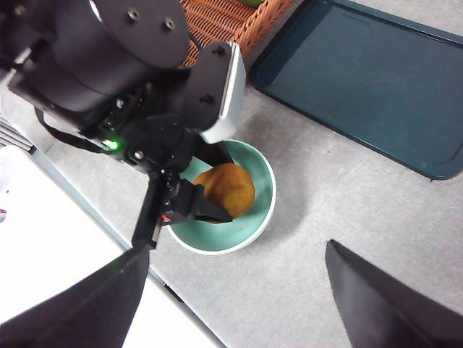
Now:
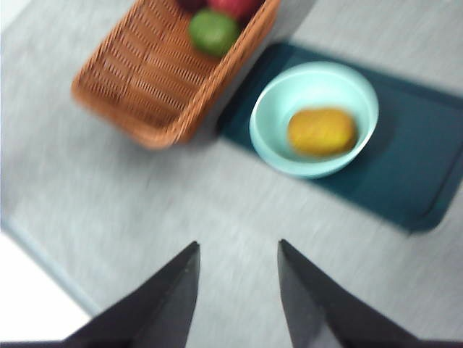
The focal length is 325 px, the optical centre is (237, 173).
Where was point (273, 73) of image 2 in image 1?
[306, 27]
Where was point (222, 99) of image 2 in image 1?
[254, 50]
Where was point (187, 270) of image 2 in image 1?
on the gripper
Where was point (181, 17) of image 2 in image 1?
out of view
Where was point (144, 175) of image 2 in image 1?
hidden
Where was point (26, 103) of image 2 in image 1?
hidden
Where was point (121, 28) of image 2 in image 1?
out of view
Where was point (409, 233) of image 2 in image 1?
[430, 180]
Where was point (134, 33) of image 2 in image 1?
out of view
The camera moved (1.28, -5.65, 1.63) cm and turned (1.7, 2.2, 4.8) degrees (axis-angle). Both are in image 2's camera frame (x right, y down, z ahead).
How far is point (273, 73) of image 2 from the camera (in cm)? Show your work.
Same point in image 1: (306, 27)
Lens distortion: small
With the camera's turn undone = (306, 27) rotated by (-1.7, -2.2, -4.8) degrees = (280, 35)
Parallax in y = 35 − 73 = -38 px
Pixels from centre = 35 − 173 = -138 px
Depth = (focal length × move down − pixels from centre × move ahead) ÷ parallax = (325 × (-5.65) − (-138) × 1.63) ÷ (-38) = (-1836.25 − (-224.94)) ÷ (-38) = -1611.31 ÷ (-38) = 42.4 cm
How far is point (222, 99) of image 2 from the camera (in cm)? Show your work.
Same point in image 1: (254, 50)
Lens distortion: small
With the camera's turn undone = (254, 50) rotated by (-1.7, -2.2, -4.8) degrees = (232, 61)
Parallax in y = 61 − 99 = -38 px
Pixels from centre = 61 − 173 = -112 px
Depth = (focal length × move down − pixels from centre × move ahead) ÷ parallax = (325 × (-5.65) − (-112) × 1.63) ÷ (-38) = (-1836.25 − (-182.56)) ÷ (-38) = -1653.69 ÷ (-38) = 43.5 cm
